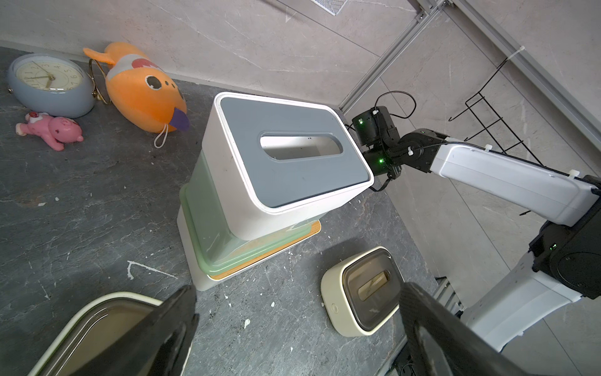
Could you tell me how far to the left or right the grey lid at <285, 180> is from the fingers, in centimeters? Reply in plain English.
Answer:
The left/right gap between the gripper fingers and the grey lid at <285, 180> measures 1.3 cm to the left.
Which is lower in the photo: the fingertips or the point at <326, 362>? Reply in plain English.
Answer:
In the photo, the point at <326, 362> appears lower than the fingertips.
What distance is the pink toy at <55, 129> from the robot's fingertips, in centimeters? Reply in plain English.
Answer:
The pink toy at <55, 129> is located 42.3 cm from the end effector's fingertips.
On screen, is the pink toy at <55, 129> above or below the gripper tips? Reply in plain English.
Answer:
In the photo, the pink toy at <55, 129> is above the gripper tips.
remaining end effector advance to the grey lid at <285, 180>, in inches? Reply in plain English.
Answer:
Moving straight along its axis, the tool tip reaches the level of the grey lid at <285, 180> after 4.1 in.
